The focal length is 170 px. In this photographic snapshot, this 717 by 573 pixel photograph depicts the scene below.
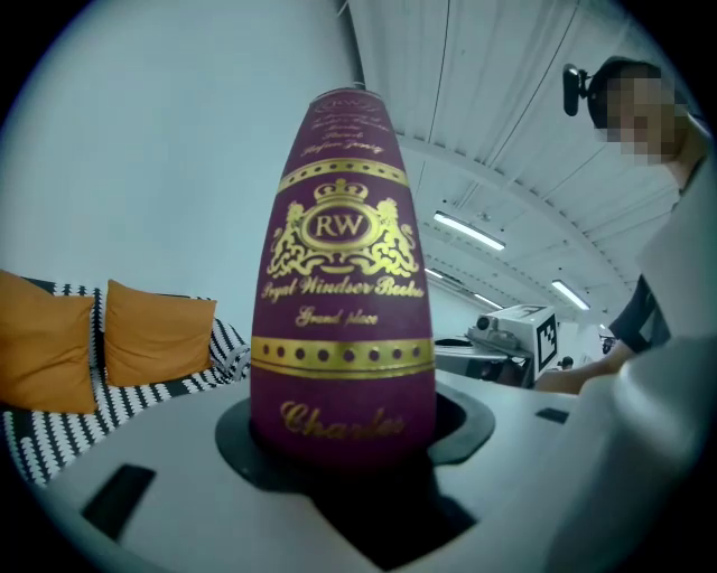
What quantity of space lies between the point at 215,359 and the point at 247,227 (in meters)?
0.78

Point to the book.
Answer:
(343, 280)

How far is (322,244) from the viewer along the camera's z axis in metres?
0.06

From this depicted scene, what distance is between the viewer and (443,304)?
5088 millimetres

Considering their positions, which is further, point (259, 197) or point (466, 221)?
point (466, 221)

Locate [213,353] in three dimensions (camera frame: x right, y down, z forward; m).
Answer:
(-0.748, 0.341, 0.694)

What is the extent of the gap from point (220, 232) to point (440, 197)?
8.895ft

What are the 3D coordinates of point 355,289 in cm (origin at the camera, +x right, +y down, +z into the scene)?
(0.0, 0.0, 5.9)

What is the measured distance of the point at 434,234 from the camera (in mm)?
3184

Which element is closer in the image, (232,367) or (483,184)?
(232,367)

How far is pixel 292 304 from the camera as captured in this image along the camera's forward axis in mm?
60

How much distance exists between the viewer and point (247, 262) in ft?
3.33

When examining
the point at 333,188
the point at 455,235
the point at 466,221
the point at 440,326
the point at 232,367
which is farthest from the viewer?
the point at 440,326

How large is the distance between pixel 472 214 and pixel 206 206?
119.88 inches

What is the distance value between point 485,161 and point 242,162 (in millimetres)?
2146

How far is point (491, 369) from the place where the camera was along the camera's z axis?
0.14 metres

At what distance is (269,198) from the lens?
0.95 meters

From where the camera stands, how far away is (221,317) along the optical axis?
0.96 metres
